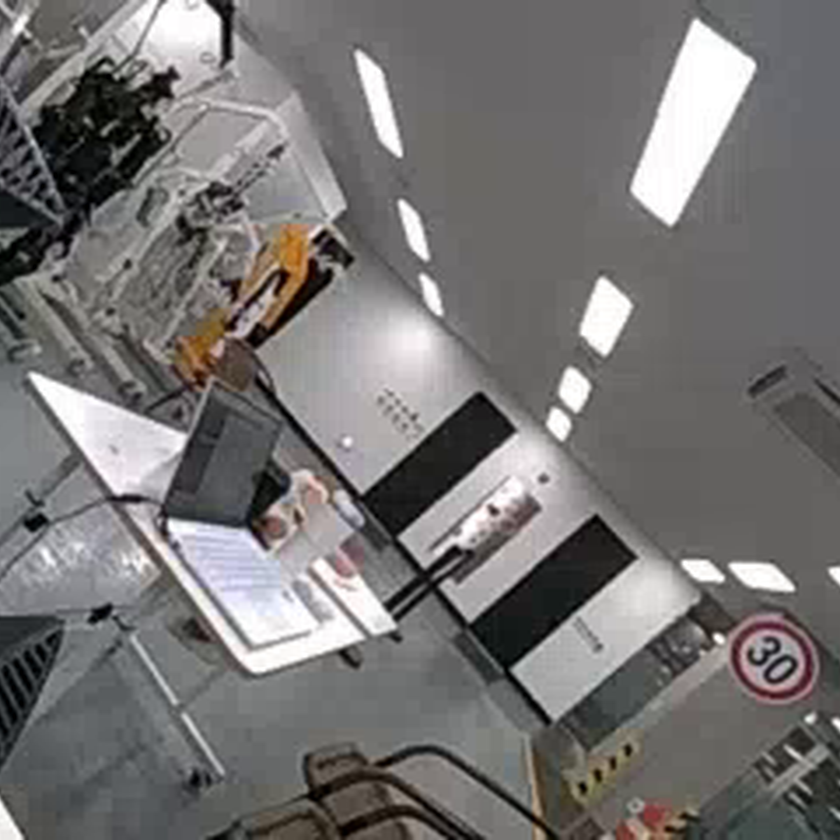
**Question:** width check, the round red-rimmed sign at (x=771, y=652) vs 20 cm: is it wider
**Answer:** yes

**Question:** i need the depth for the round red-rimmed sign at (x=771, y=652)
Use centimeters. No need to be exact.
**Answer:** 420 cm

